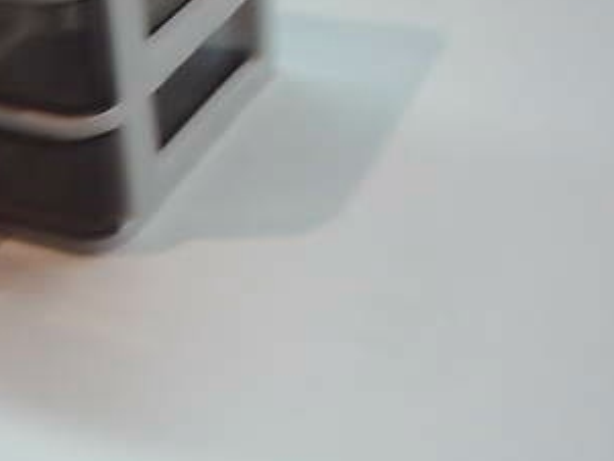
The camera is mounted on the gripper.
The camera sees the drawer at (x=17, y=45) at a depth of 29 cm.
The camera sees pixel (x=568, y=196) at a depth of 37 cm.
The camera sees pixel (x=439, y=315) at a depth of 32 cm.
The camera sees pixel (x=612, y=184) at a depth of 38 cm.
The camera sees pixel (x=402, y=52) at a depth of 47 cm.
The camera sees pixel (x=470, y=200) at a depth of 37 cm.
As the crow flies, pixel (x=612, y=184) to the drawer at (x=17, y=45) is 23 cm.
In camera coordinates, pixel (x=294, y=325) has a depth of 31 cm.
